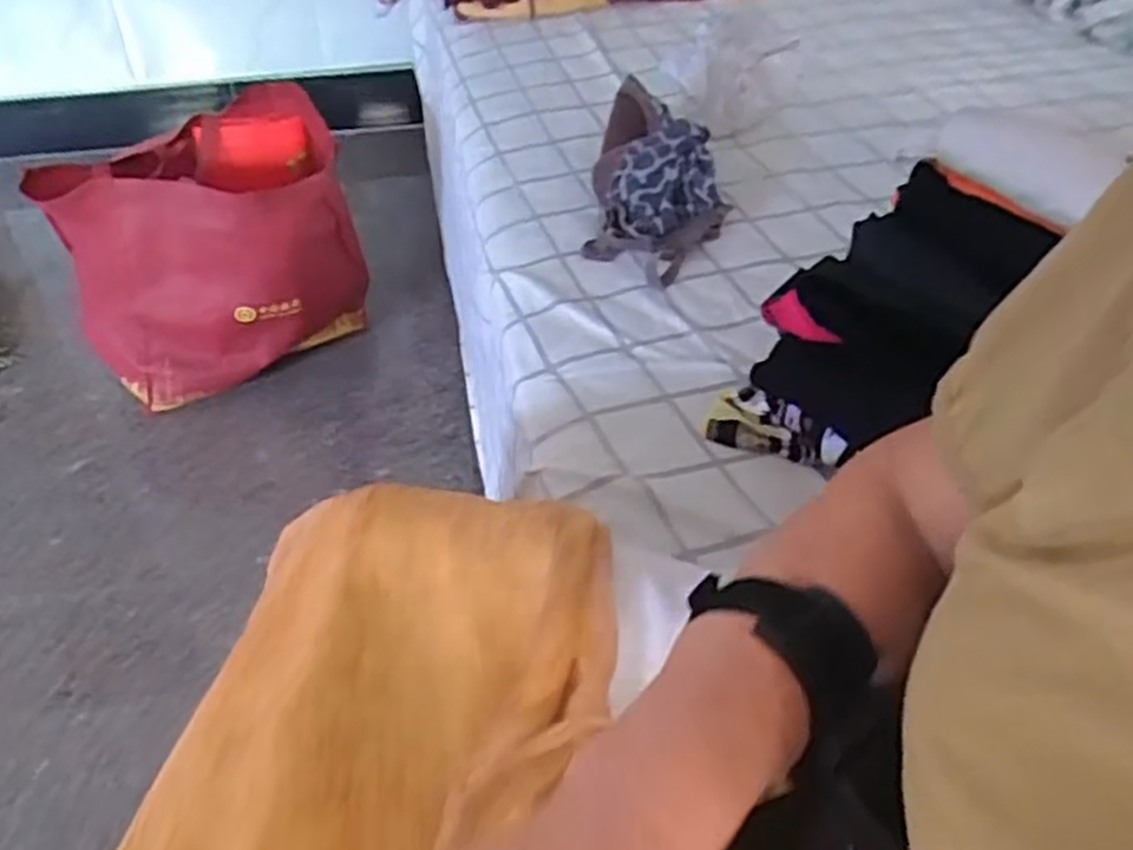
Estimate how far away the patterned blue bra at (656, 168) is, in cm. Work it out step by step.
Edge pixels: (649, 91), (587, 259)
Physical size: about 17.4 cm
Apparent size = sqrt((649 - 587)^2 + (259 - 91)^2) = 179 px
Focal length: about 850 px
Depth = focal length * physical size / apparent size = 850 * 17.4 / 179 = 82.6 cm
